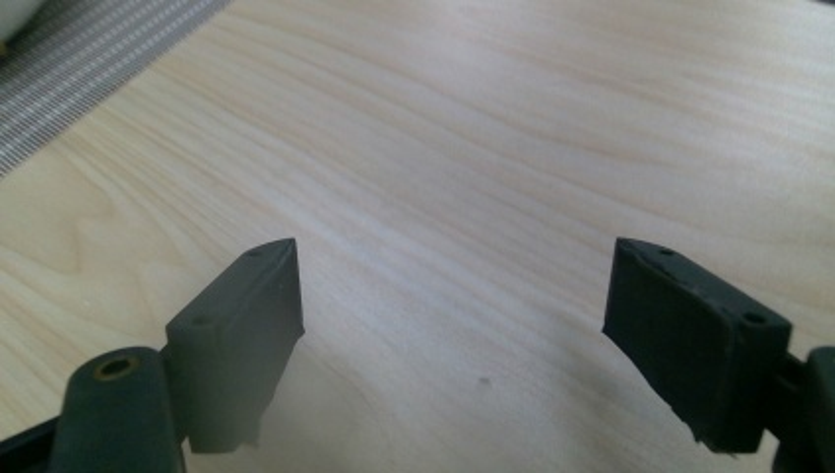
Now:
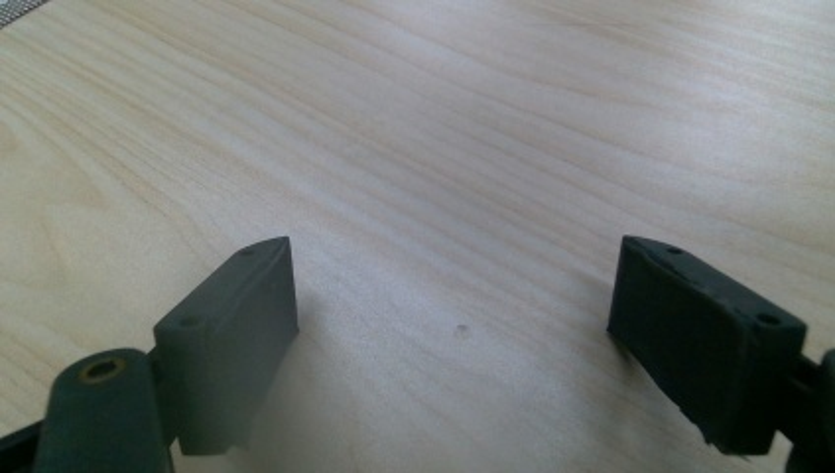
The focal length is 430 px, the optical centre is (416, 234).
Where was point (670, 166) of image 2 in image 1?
[683, 226]
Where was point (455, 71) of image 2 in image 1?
[482, 134]
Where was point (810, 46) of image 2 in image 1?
[834, 97]
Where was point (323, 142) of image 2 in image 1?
[364, 205]
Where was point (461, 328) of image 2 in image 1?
[483, 381]
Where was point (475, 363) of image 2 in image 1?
[494, 413]
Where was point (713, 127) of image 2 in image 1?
[728, 185]
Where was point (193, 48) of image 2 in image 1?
[252, 116]
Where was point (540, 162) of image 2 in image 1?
[558, 223]
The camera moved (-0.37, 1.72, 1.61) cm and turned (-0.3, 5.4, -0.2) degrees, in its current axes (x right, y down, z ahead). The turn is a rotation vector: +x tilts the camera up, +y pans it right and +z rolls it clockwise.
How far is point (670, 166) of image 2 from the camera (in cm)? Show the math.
In image 1: (683, 226)
Lens distortion: small
Corrected for the turn = (683, 226) rotated by (0.3, -5.4, 0.2) degrees = (630, 225)
Parallax in y = 225 - 166 = 59 px
Pixels from centre = 225 - 234 = -9 px
Depth = (focal length · move down - pixels from centre · move ahead) / parallax = (430 · 1.72 - (-9) · 1.61) / 59 = (739.6 - (-14.49)) / 59 = 754.09 / 59 = 12.8 cm
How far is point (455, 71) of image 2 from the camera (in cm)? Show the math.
In image 1: (482, 134)
Lens distortion: small
Corrected for the turn = (482, 134) rotated by (0.3, -5.4, 0.2) degrees = (441, 133)
Parallax in y = 133 - 71 = 62 px
Pixels from centre = 133 - 234 = -101 px
Depth = (focal length · move down - pixels from centre · move ahead) / parallax = (430 · 1.72 - (-101) · 1.61) / 62 = (739.6 - (-162.61)) / 62 = 902.21 / 62 = 14.6 cm
